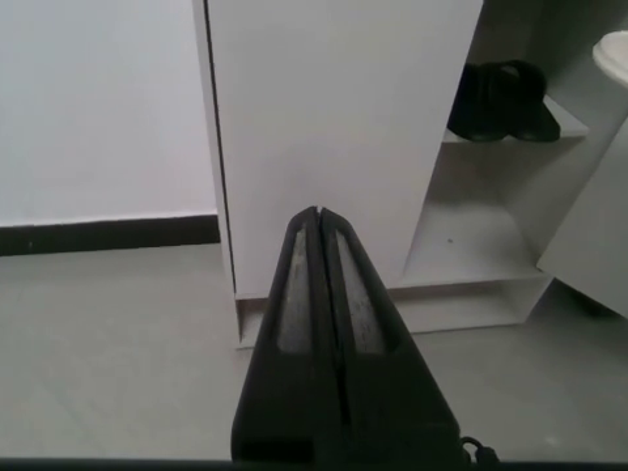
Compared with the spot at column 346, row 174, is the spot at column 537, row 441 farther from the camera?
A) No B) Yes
B
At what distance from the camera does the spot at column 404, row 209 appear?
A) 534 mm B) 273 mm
A
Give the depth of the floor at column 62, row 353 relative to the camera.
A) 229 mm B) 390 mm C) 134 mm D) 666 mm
D
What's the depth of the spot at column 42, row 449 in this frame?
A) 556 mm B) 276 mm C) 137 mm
A
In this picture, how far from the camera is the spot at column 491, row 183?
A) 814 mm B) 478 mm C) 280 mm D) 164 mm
A
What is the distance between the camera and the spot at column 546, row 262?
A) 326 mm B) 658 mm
B
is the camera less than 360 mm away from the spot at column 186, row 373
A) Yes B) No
B
